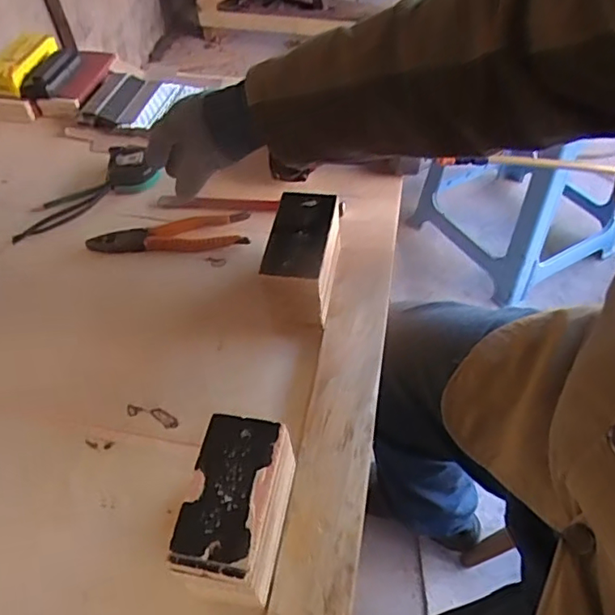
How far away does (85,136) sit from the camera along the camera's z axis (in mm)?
801

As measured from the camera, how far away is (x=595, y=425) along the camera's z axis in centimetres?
30.3

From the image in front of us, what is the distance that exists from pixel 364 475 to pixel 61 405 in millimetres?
302

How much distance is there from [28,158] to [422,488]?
739 millimetres

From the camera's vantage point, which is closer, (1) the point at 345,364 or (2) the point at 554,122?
(2) the point at 554,122

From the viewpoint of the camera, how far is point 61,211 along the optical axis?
713 mm

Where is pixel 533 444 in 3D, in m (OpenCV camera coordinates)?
(0.195, 0.118, 0.493)

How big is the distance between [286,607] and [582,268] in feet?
4.049

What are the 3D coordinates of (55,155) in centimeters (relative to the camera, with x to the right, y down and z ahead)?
(-35.0, -21.0, 78.8)

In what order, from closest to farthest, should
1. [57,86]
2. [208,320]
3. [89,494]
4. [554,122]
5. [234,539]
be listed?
[234,539] → [554,122] → [89,494] → [208,320] → [57,86]

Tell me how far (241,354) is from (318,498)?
0.610 feet

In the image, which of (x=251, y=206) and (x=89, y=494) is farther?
(x=251, y=206)

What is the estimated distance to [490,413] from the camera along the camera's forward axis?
1.876ft

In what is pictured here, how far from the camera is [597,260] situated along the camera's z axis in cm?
140.8

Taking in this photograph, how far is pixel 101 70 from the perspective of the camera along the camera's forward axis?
2.799 feet

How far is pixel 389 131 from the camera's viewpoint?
0.503 meters

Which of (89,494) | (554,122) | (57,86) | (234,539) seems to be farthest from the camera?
(57,86)

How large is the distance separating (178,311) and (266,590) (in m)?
0.314

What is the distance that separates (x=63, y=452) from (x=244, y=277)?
0.871ft

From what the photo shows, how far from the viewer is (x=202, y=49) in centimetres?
198.0

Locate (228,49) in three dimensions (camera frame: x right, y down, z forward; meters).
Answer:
(-0.283, -0.921, 2.061)

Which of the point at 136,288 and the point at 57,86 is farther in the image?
the point at 57,86

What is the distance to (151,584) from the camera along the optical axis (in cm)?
43.9
